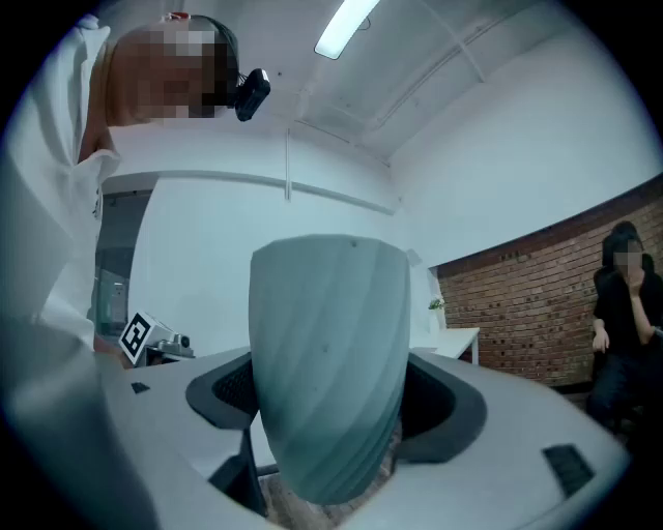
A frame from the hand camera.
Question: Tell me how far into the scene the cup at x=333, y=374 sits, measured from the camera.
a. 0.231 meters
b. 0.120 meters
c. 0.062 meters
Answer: c. 0.062 meters

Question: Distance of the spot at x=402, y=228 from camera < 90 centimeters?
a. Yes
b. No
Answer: b. No

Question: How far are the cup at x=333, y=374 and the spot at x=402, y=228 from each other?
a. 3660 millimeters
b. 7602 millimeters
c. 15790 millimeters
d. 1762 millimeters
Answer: d. 1762 millimeters

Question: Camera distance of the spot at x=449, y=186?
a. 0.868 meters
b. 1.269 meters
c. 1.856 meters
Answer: b. 1.269 meters

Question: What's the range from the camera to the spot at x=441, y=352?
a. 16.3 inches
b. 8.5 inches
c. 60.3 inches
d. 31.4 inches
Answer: d. 31.4 inches

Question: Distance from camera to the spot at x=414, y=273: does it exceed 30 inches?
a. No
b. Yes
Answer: b. Yes

